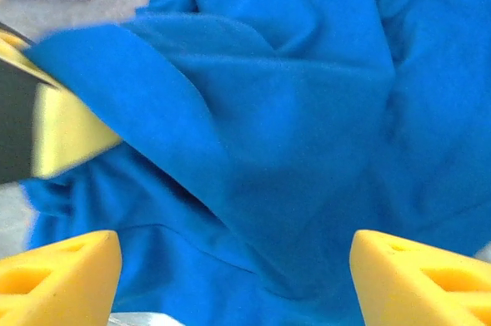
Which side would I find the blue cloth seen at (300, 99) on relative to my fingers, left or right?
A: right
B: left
A
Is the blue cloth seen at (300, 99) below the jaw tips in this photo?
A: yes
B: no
B
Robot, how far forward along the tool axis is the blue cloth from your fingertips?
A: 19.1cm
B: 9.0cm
B
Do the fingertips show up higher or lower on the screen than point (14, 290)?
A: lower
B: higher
B
